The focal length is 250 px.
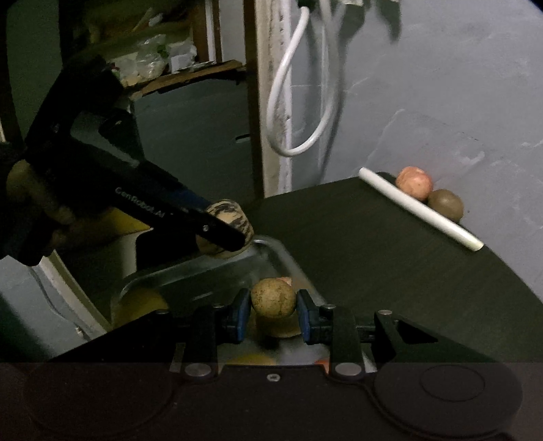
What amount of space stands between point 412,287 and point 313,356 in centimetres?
14.3

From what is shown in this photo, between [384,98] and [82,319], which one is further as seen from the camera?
[82,319]

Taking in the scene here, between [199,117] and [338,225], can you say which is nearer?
[338,225]

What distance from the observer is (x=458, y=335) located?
7.84 inches

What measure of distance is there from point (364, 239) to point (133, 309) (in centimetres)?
28.1

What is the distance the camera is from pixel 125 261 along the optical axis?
127.5 cm

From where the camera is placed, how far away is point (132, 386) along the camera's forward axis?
1.68 inches

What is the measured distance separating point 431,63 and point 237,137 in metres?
0.794

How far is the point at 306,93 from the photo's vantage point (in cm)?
58.3

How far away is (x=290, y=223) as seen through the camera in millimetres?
354

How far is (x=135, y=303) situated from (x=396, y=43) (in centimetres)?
54.1

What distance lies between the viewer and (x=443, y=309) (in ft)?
0.748

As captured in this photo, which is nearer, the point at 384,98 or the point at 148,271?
the point at 148,271

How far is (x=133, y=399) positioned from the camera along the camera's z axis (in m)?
0.038

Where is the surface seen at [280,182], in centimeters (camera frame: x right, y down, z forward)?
(2.6, -10.8, 72.6)

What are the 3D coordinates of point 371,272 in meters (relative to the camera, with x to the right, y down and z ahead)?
(0.115, 0.060, 0.279)

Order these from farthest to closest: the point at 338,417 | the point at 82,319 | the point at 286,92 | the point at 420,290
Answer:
the point at 82,319 → the point at 286,92 → the point at 420,290 → the point at 338,417

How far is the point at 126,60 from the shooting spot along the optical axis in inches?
47.74

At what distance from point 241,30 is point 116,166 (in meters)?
1.188

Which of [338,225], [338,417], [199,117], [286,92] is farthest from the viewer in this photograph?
[199,117]

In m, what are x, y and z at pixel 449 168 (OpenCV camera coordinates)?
(0.293, -0.089, 0.346)

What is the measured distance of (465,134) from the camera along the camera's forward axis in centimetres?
29.8

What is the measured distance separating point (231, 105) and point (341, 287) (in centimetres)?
84.6
